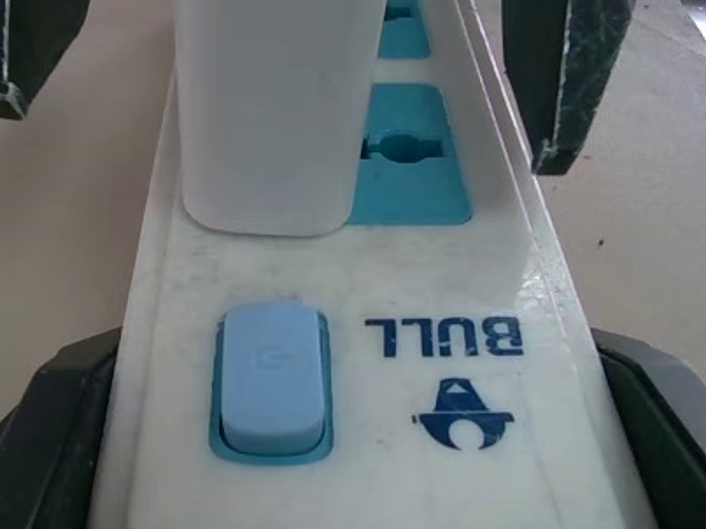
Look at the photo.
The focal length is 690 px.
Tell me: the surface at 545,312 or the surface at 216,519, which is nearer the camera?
The surface at 216,519
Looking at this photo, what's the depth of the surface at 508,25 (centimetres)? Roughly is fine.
11 centimeters
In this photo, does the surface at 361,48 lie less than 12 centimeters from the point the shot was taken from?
Yes
